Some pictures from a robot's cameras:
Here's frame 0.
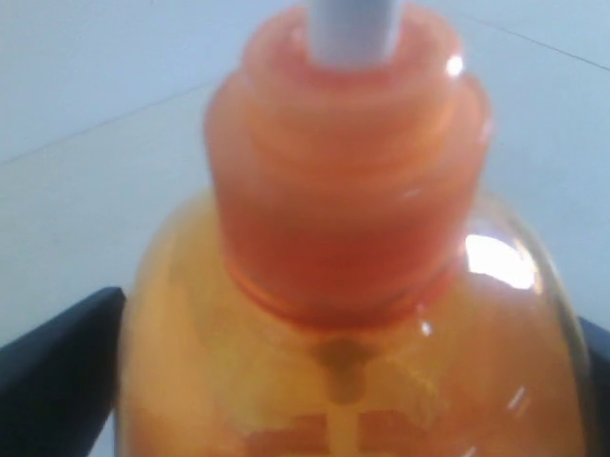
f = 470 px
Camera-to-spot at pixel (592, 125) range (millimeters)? approx. 425 millimetres
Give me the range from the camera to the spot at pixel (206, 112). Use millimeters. approx. 492 millimetres
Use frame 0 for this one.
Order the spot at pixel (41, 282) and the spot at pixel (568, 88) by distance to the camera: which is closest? the spot at pixel (41, 282)
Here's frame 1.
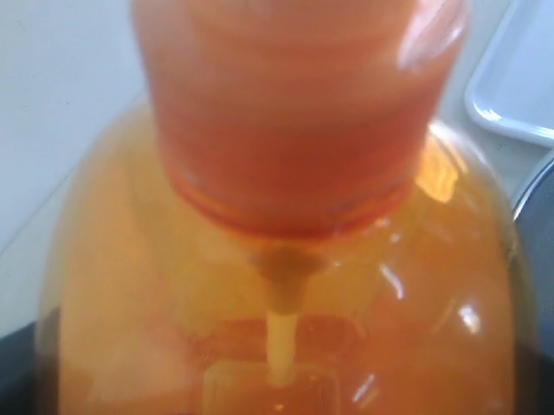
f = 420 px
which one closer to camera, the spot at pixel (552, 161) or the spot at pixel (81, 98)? the spot at pixel (552, 161)
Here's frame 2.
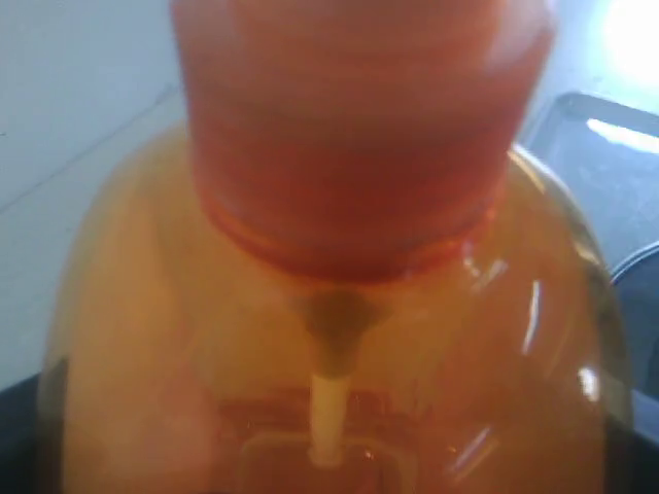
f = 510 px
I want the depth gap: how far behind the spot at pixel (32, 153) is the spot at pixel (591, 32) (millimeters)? approx. 114 millimetres
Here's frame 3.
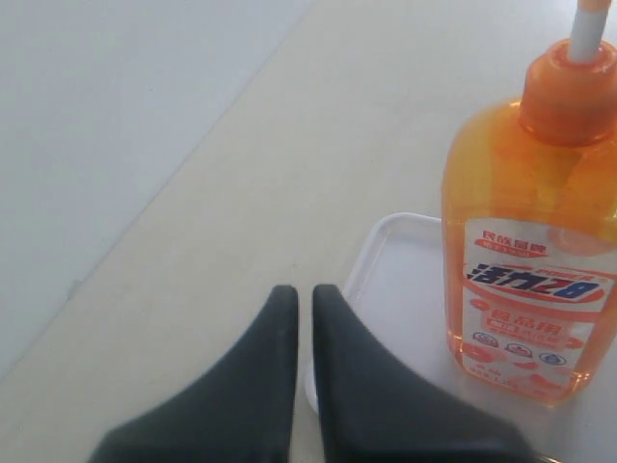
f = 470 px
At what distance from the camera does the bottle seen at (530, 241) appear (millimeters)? approx. 206 millimetres
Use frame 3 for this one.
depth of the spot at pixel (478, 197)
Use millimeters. approx. 210 millimetres
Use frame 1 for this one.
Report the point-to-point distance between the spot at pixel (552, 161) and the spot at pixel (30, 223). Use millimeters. approx. 391 millimetres
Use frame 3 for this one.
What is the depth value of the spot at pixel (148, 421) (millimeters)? approx. 66 millimetres
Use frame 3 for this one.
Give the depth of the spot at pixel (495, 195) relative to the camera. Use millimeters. approx. 205 millimetres
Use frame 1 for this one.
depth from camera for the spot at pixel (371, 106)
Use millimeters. approx. 349 millimetres
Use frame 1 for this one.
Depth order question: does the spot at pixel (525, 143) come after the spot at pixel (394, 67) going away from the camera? no
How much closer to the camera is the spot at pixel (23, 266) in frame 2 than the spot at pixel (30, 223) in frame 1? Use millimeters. 51 millimetres
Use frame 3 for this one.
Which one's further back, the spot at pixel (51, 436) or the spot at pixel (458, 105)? the spot at pixel (458, 105)
